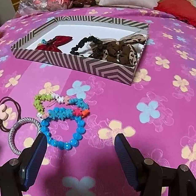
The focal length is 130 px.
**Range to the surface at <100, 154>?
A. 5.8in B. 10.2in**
A

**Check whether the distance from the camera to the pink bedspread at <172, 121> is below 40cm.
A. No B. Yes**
B

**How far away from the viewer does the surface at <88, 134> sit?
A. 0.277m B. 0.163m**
B

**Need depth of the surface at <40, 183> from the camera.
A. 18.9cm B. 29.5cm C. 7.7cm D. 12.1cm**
D

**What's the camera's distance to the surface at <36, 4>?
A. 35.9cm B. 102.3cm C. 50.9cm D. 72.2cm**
D

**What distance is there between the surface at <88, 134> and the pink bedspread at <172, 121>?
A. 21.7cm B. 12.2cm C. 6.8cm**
B

